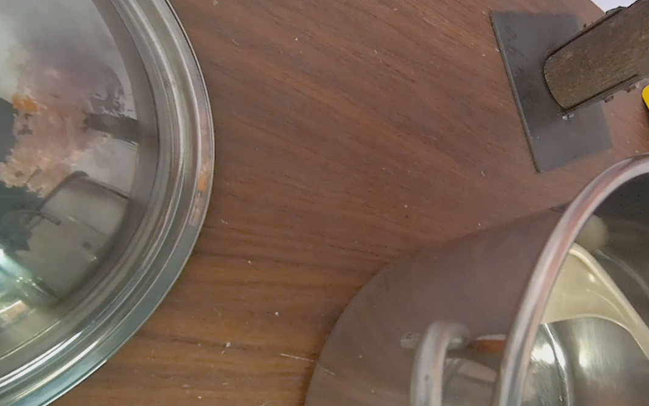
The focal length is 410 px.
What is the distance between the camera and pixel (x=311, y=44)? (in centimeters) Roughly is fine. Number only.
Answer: 30
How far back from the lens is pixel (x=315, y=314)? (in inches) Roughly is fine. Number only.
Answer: 10
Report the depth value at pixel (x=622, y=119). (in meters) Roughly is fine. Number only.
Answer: 0.45
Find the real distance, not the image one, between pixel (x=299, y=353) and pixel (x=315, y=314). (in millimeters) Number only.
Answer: 23
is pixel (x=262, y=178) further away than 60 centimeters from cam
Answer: nope
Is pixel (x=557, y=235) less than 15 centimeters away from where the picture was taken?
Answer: yep
